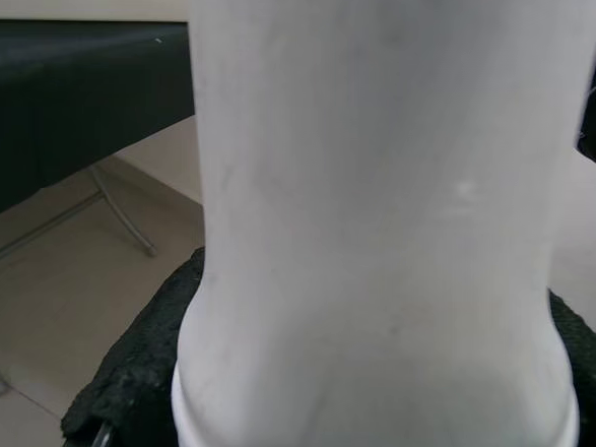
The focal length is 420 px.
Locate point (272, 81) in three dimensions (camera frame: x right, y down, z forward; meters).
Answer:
(-0.004, -0.022, 0.063)

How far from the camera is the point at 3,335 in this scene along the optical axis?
0.878 meters

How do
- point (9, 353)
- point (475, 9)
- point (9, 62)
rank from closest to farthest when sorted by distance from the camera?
point (475, 9) → point (9, 62) → point (9, 353)

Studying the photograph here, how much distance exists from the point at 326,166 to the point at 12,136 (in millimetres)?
305

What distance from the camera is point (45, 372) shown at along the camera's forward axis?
858mm

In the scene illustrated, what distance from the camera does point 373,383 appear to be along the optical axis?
0.215 feet

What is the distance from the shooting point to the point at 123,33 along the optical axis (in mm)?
386

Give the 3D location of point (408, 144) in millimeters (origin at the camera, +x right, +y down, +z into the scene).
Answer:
(17, -12, 62)

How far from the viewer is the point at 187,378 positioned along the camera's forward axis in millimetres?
64

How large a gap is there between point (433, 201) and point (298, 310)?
28mm

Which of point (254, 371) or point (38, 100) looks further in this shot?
point (38, 100)

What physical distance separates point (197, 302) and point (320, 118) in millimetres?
37

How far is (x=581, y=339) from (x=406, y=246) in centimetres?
3.3

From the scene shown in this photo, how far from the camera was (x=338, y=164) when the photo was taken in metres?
0.063

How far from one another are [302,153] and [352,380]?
1.44 inches

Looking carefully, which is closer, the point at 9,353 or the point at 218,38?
the point at 218,38

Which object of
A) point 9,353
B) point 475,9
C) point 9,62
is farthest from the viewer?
point 9,353

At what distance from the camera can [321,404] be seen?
64mm

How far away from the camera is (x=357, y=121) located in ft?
0.200

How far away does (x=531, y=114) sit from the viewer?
6.5cm

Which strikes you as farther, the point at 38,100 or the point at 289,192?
the point at 38,100

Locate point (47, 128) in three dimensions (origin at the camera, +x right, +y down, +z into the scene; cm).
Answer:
(-18.7, -7.1, 31.0)

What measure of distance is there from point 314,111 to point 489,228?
1.39 inches
